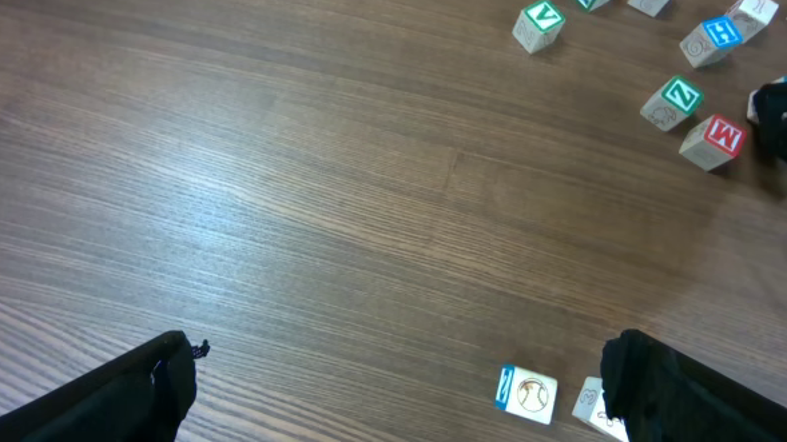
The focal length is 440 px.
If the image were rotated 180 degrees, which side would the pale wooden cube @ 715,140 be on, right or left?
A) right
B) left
B) left

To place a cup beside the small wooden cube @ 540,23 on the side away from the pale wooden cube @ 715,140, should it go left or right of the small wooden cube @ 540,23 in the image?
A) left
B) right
A) left

